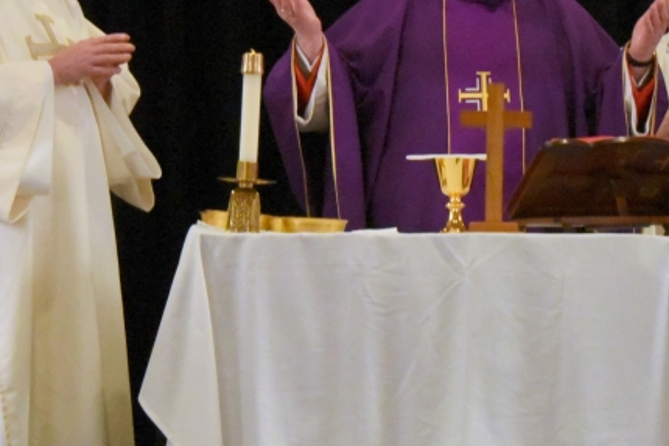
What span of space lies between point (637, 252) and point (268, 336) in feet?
2.85

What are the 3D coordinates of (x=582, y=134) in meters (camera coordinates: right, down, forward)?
(0.74, -0.26, 4.72)

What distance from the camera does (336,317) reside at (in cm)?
369

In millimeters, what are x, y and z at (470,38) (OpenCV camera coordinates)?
(406, -553, 4742)

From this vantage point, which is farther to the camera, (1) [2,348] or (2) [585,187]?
(1) [2,348]

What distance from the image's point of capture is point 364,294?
3.69m

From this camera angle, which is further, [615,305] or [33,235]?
[33,235]

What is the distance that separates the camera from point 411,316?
12.1ft

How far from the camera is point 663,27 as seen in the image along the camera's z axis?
427 centimetres

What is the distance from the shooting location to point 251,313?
3.69 m

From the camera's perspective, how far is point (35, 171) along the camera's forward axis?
451cm

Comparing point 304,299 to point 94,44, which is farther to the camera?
point 94,44

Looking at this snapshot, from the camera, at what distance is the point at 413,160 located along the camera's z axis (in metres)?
4.56

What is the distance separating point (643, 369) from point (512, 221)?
1.78ft

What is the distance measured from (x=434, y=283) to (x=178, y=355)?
1.98 ft

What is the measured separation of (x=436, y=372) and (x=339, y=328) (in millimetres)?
244

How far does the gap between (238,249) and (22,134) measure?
3.65 ft

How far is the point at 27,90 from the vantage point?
4566 millimetres

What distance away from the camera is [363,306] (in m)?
3.69

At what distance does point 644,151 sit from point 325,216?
1121 millimetres

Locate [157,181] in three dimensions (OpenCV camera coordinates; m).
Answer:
(-0.67, -0.16, 6.11)
